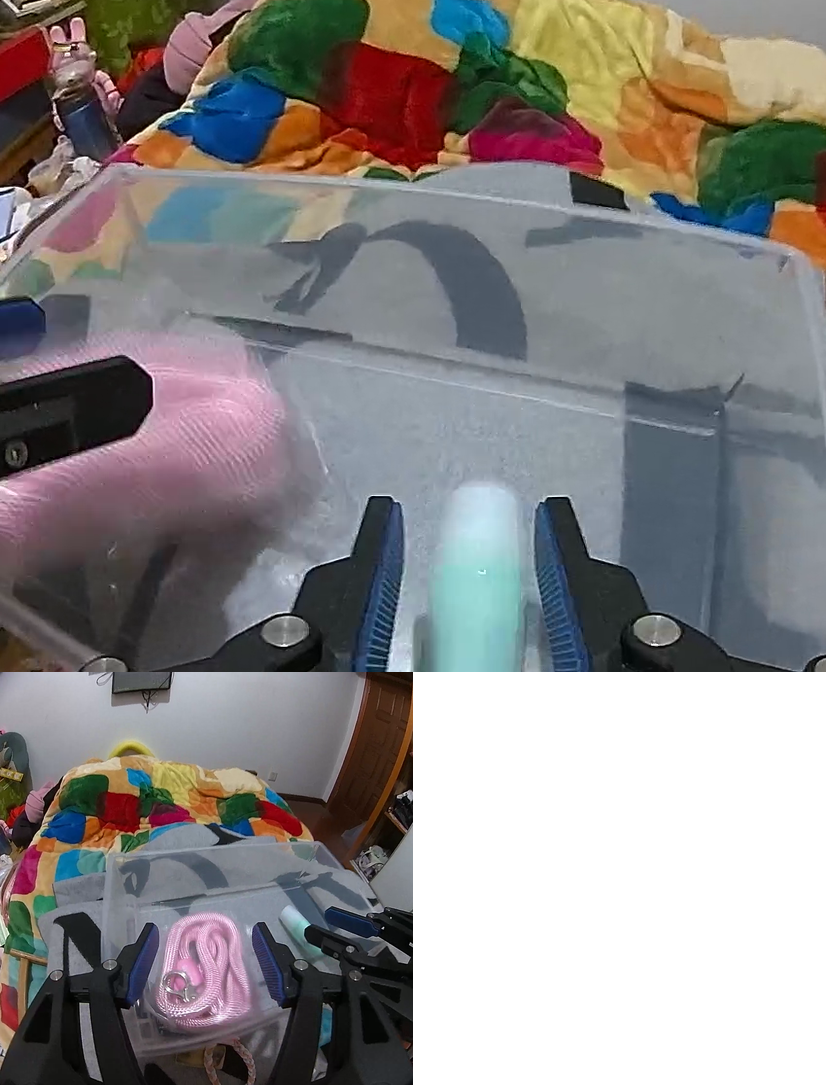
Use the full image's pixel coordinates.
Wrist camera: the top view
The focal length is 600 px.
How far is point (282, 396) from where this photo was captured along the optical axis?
0.720 feet

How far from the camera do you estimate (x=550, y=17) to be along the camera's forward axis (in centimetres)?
62.2

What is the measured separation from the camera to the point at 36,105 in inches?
38.36

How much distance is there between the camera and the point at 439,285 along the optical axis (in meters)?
0.200

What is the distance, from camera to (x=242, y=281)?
0.232m

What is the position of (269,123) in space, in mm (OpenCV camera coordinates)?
(-146, -214, 569)

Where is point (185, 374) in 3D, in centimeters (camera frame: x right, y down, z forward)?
(-7.6, 1.2, 18.9)

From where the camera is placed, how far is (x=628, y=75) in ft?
2.009

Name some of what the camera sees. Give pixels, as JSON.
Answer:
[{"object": "mint-green tube", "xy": [480, 620]}, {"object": "clear plastic bin", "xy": [816, 348]}]

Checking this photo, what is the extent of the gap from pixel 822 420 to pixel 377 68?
571 mm

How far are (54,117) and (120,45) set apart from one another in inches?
17.21

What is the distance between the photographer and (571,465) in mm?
189

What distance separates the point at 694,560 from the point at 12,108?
4.192ft

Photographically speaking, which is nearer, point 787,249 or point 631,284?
point 787,249

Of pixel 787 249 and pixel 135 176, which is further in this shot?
pixel 135 176

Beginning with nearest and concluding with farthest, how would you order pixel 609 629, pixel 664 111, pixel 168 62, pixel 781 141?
pixel 609 629, pixel 781 141, pixel 664 111, pixel 168 62

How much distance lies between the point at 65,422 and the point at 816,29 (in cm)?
170.5

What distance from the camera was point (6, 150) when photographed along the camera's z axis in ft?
3.066
